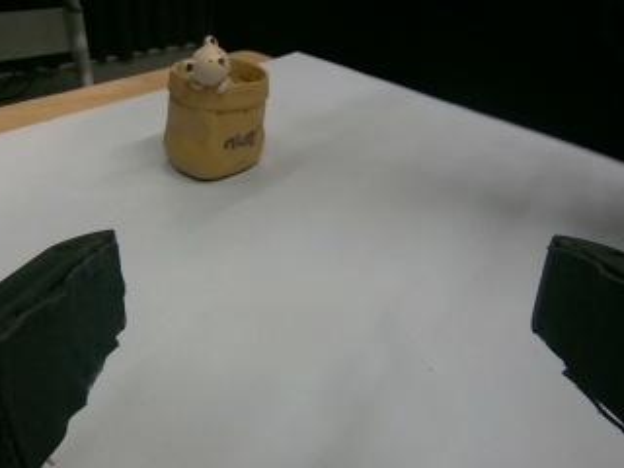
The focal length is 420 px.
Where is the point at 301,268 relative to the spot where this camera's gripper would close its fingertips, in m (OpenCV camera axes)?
(-0.011, 0.016, 0.161)

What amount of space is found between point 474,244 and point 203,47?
0.24 meters

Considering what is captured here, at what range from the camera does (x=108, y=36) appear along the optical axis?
2.12 meters

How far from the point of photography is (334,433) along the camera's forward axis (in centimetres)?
19.1

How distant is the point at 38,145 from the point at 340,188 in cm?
25.7

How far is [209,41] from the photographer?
0.28 meters

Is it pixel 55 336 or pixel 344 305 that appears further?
pixel 344 305

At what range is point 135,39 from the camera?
7.416 ft

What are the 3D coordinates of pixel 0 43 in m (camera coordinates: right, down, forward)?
(-1.049, -0.642, 1.349)

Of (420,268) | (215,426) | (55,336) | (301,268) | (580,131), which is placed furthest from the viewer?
(580,131)

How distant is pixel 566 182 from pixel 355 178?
229 mm

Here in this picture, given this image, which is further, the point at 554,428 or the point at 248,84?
the point at 248,84

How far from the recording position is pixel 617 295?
0.241ft

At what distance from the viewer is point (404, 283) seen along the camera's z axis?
28.1 centimetres

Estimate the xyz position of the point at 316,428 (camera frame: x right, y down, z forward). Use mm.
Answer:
(2, 88, 192)

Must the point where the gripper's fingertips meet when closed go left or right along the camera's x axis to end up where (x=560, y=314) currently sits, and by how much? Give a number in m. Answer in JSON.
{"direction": "right", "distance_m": 0.044}

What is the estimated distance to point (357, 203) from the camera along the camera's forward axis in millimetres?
346

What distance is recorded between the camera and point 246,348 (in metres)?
0.22

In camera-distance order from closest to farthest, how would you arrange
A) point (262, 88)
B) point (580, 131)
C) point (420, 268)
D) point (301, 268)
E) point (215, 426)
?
point (215, 426) < point (301, 268) < point (420, 268) < point (262, 88) < point (580, 131)

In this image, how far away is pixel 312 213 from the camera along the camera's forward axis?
0.33 metres

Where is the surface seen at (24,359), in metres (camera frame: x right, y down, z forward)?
(-0.041, 0.018, 0.058)

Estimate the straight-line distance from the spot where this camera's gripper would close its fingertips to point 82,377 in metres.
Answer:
0.06

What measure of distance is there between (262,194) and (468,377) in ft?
0.64

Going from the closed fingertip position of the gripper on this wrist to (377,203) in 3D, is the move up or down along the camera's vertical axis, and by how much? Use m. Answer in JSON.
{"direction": "up", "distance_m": 0.031}

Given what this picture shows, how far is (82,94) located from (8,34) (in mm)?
1267

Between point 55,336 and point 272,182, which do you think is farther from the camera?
point 272,182

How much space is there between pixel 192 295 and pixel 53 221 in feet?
0.38
